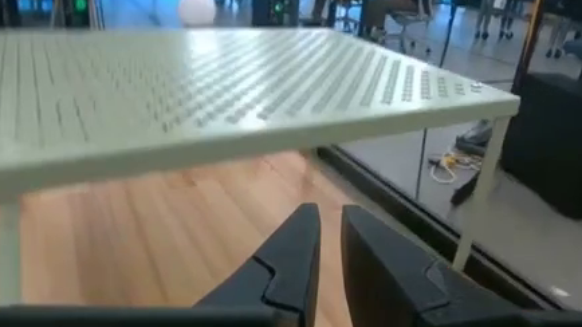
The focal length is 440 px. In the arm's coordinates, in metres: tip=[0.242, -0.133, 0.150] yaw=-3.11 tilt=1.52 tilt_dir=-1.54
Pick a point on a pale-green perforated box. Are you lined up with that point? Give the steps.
Pale-green perforated box: pixel (192, 97)
Going straight down, the gripper lands at: (327, 281)
Offset right in the picture ≈ -0.064 m
Offset up in the picture ≈ 0.129 m
Picture right, in the arm's axes = (cos(yaw), sin(yaw)) = (cos(-3.11), sin(-3.11)) = (-1.000, -0.032)
Picture up, in the arm's axes = (-sin(yaw), cos(yaw)) = (0.032, -1.000)
Move = offset right × picture right + offset up × picture up = -0.064 × (-1.000, -0.032) + 0.129 × (0.032, -1.000) = (0.068, -0.127) m
Target = tip + move = (0.242, -0.133) + (0.068, -0.127) = (0.310, -0.260) m
Length of the move = √(0.068² + (-0.127)²) = 0.144 m
Lined up (within 0.02 m)? 0.144 ≥ 0.02, so no
